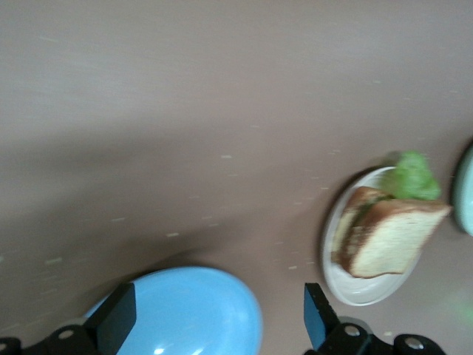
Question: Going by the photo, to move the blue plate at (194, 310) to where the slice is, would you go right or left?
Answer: Right.

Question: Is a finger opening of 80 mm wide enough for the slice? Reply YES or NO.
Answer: NO.

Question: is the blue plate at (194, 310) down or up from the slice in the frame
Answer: Down.

